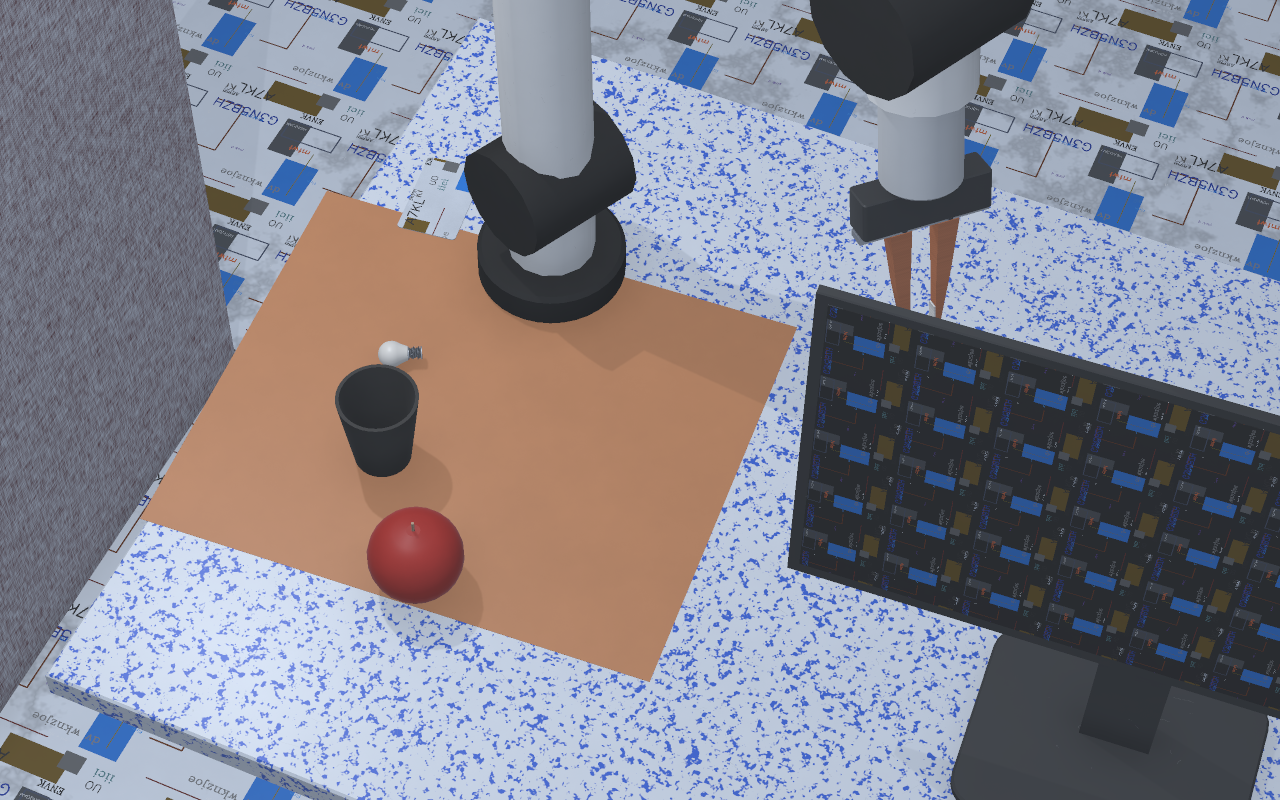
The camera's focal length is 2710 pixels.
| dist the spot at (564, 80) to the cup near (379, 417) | 0.3 meters |
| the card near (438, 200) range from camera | 2.4 meters |
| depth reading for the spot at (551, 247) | 2.3 meters |
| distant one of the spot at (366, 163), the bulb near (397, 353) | The spot at (366, 163) |
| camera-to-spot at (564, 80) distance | 2.1 meters |
